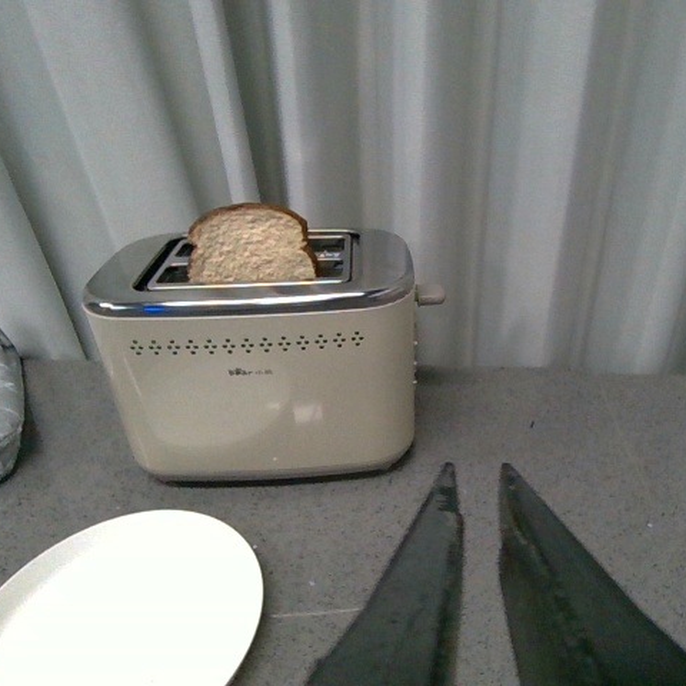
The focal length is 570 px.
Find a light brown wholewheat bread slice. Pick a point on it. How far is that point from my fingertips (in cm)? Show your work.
Where the fingertips would meet: at (461, 477), depth ≈ 10.0 cm
Light brown wholewheat bread slice: at (249, 242), depth ≈ 43.9 cm
Ahead = object depth − fingertip depth = 43.9 − 10.0 = 33.9 cm
Right of the fingertips ≈ -13.7 cm
Down from the fingertips ≈ -10.6 cm
Distance = √(ahead² + right² + down²) = √(33.9² + (-13.7)² + (-10.6)²) = 38.1 cm
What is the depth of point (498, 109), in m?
0.57
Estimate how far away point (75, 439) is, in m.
0.55
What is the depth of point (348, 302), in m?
0.41
